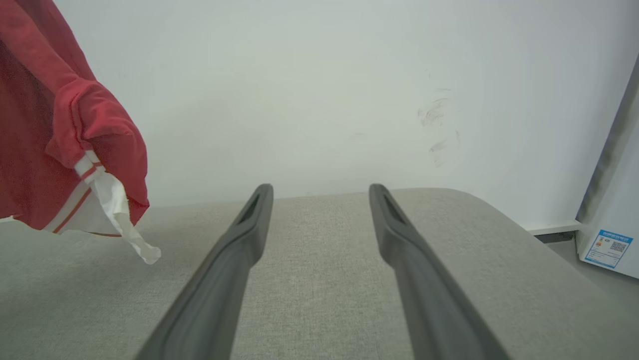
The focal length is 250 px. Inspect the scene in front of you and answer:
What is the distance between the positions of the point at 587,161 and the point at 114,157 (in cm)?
109.4

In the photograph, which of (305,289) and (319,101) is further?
(319,101)

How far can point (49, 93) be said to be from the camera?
0.590ft

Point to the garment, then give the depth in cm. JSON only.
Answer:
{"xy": [60, 150], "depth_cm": 18.3}

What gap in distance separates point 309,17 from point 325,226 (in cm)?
44.1

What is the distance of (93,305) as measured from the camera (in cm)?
25.1

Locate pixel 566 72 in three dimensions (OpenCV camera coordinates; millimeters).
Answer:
(631, -268, 582)

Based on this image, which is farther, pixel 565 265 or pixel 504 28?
pixel 504 28

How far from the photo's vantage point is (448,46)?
0.55 metres

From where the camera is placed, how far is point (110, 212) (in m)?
0.20

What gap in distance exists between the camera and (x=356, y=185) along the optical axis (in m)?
0.67

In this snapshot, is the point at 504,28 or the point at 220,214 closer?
the point at 220,214

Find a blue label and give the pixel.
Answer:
(609, 248)

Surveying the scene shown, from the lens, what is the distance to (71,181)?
0.20 metres

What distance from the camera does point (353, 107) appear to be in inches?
23.25

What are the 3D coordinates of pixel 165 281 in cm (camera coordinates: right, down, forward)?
(-17.8, 12.2, 27.9)

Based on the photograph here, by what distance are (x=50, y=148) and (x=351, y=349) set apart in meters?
0.30

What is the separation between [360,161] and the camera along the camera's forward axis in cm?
64.6

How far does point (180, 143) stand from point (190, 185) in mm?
117
